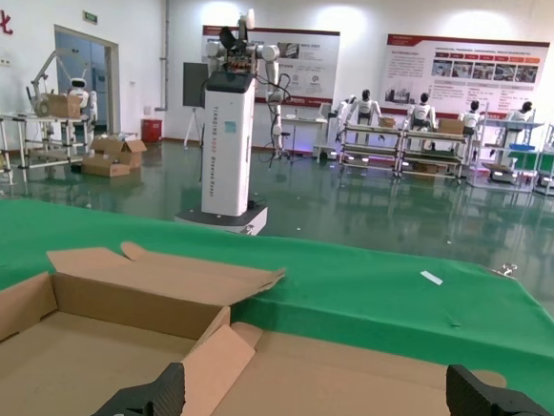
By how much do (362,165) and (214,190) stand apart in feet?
13.053

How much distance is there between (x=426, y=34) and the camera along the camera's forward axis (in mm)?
5862

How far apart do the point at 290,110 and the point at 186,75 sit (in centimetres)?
188.4

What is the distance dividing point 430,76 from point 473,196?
7.331 feet

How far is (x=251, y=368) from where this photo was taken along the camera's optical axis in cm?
40.4

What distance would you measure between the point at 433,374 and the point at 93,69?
682.7cm

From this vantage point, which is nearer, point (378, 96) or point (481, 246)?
point (481, 246)

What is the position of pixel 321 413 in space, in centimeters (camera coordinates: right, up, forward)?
(4.2, -19.5, 34.5)

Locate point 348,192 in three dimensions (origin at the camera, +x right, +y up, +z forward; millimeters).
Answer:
(893, 194, 4655)

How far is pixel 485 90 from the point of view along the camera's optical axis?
584.4 centimetres

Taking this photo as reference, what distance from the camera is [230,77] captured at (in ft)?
8.207

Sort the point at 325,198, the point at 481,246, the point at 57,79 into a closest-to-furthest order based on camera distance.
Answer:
the point at 481,246 < the point at 325,198 < the point at 57,79

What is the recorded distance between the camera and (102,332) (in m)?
0.458

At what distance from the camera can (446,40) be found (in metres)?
5.795

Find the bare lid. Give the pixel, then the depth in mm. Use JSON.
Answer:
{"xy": [361, 388], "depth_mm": 384}

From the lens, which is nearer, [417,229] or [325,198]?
[417,229]

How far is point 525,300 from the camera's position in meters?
0.594

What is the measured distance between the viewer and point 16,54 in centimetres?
486.9
